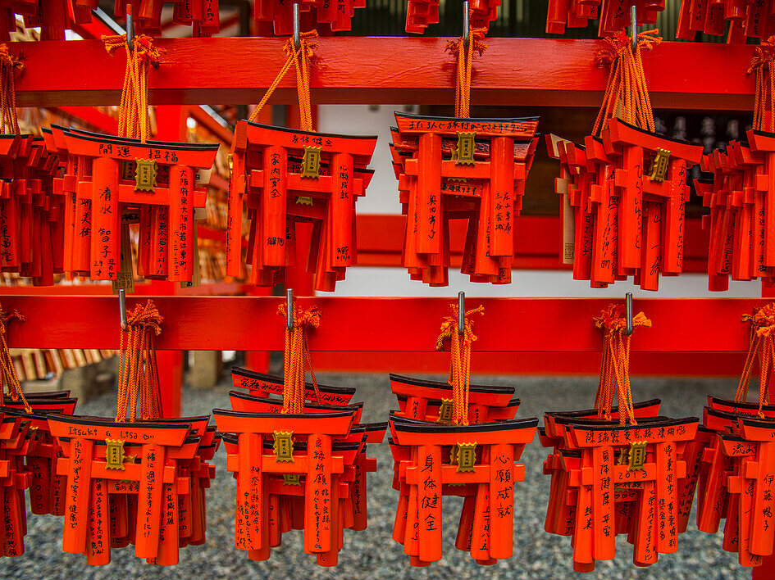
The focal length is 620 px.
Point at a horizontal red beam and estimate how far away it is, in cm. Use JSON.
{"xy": [416, 74], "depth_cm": 69.4}
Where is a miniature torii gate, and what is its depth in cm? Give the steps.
Position in the image: (294, 197)
Edge pixels: (277, 279), (312, 132)
Apparent size = √((312 - 277)² + (279 - 132)²) = 151 px
Actual size ≈ 15.0 cm
Distance from the camera = focal length × actual size / apparent size = 620 × 15.0 / 151 = 61.6 cm
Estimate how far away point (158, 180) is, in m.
0.621
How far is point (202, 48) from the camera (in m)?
0.697
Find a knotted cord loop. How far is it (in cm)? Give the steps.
Position in the image: (459, 358)
Edge pixels: (457, 305), (459, 424)
Apparent size = √((459 - 457)² + (424 - 305)²) = 119 px
Actual size ≈ 12.4 cm
Distance from the camera = focal length × actual size / apparent size = 620 × 12.4 / 119 = 64.6 cm
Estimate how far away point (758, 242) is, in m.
0.619
